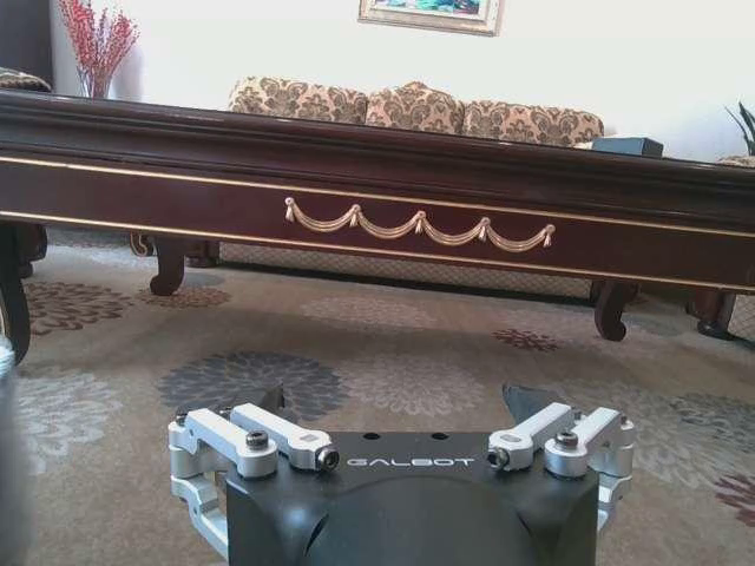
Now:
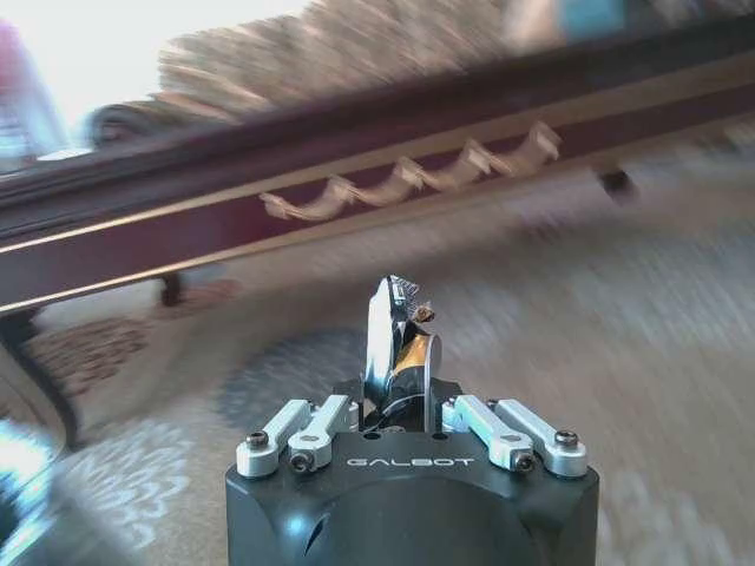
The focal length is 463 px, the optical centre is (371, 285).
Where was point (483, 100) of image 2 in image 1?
[501, 182]
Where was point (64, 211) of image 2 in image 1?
[106, 147]
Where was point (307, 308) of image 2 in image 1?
[284, 335]
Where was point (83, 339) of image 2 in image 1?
[66, 293]
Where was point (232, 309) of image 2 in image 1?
[215, 314]
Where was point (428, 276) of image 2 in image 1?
[409, 346]
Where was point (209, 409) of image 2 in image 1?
[152, 384]
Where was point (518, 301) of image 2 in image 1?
[484, 391]
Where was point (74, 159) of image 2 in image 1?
[136, 106]
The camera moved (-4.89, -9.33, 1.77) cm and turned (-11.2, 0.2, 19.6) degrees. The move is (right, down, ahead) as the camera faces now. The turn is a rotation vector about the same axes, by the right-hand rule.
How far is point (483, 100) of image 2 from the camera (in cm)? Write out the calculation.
Same point in image 1: (501, 182)
Lens distortion: small
Without the rotation = (501, 182) rotated by (11.2, -0.2, -19.6) degrees = (448, 42)
Disparity in y = 42 − 100 = -58 px
Pixels from centre = 42 − 285 = -243 px
Depth = (focal length × move down − pixels from centre × move ahead) ÷ disparity = (463 × (-9.33) − (-243) × 1.77) ÷ (-58) = (-4319.79 − (-430.11)) ÷ (-58) = -3889.68 ÷ (-58) = 67.1 cm
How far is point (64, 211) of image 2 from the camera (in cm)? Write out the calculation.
Same point in image 1: (106, 147)
Lens distortion: small
Without the rotation = (106, 147) rotated by (11.2, -0.2, -19.6) degrees = (39, 150)
Disparity in y = 150 − 211 = -61 px
Pixels from centre = 150 − 285 = -135 px
Depth = (focal length × move down − pixels from centre × move ahead) ÷ disparity = (463 × (-9.33) − (-135) × 1.77) ÷ (-61) = (-4319.79 − (-238.95)) ÷ (-61) = -4080.84 ÷ (-61) = 66.9 cm
